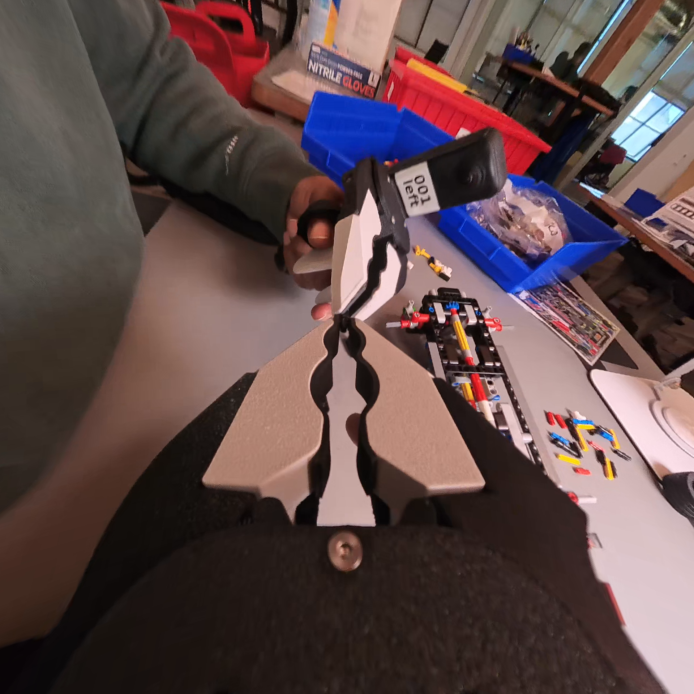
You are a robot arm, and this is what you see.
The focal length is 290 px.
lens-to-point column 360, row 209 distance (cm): 18.0
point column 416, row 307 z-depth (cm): 36.2
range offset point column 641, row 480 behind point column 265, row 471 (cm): 23.4
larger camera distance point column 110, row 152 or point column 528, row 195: point column 528, row 195
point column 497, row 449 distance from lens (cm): 7.2
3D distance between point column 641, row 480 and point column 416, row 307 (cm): 29.3
